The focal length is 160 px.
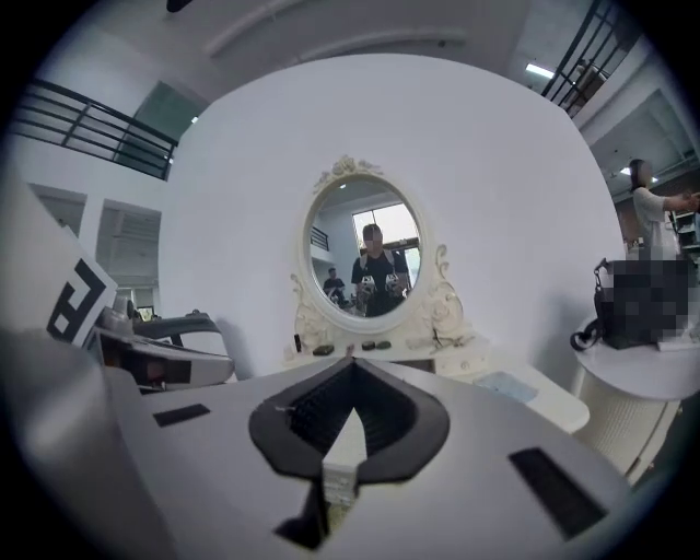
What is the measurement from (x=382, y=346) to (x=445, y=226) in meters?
0.485

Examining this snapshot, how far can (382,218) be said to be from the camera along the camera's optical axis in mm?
613

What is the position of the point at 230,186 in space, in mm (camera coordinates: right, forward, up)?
(-724, 761, 535)

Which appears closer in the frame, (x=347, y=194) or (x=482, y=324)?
(x=482, y=324)

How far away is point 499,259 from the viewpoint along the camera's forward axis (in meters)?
0.495

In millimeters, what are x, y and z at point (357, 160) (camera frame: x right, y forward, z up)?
(12, 606, 492)

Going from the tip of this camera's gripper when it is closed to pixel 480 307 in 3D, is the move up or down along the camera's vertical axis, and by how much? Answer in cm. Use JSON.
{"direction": "down", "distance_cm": 5.4}

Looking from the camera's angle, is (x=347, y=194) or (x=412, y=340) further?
(x=347, y=194)

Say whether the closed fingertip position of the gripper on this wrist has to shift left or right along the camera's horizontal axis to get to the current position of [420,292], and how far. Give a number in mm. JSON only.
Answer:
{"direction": "right", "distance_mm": 237}

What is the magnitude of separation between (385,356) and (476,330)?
339 millimetres

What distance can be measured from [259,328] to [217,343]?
9.85 inches

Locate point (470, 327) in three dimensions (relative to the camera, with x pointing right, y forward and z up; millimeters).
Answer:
(412, 504, -176)

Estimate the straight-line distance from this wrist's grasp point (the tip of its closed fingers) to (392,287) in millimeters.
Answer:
509

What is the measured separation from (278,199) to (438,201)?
27.16 inches

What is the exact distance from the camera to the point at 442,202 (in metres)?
0.543

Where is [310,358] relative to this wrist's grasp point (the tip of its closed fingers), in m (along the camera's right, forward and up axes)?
(-0.158, 0.464, -0.246)

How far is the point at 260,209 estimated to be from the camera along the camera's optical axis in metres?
0.722

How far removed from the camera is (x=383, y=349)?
1.779 feet

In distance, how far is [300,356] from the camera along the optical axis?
59.7cm

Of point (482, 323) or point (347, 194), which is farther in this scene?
point (347, 194)

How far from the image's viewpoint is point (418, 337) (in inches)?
21.42

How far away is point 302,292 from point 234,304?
451 mm

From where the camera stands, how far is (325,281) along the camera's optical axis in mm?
658

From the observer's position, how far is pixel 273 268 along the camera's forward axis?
0.704 metres

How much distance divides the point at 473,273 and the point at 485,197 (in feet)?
1.022
